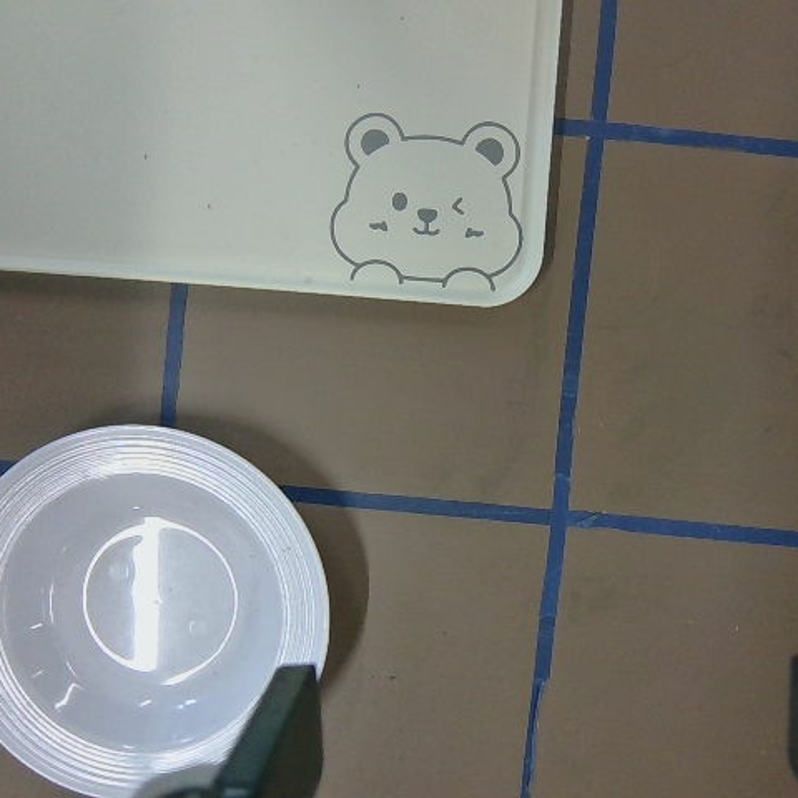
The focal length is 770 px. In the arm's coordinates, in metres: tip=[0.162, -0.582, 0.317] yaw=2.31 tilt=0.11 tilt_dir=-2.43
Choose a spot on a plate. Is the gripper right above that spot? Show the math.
Plate: at (140, 574)
Where the gripper would land: (512, 502)
Offset right in the picture ≈ -0.229 m
Offset up in the picture ≈ -0.040 m
Picture right, in the arm's axes = (cos(yaw), sin(yaw)) = (cos(2.31), sin(2.31)) = (-0.674, 0.739)
Picture up, in the arm's axes = (-sin(yaw), cos(yaw)) = (-0.739, -0.674)
Move = offset right * picture right + offset up * picture up = -0.229 * (-0.674, 0.739) + (-0.040) * (-0.739, -0.674) = (0.184, -0.142) m
New position = tip + move = (0.162, -0.582) + (0.184, -0.142) = (0.346, -0.724) m
Distance to move = sqrt(0.184^2 + (-0.142)^2) = 0.232 m
Lined up (within 0.02 m)? 0.232 >= 0.02, so no
